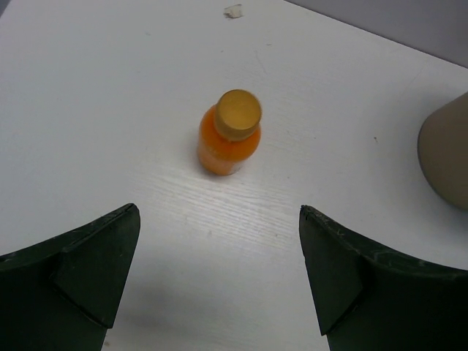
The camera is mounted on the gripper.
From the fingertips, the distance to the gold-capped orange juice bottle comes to 0.11 meters.
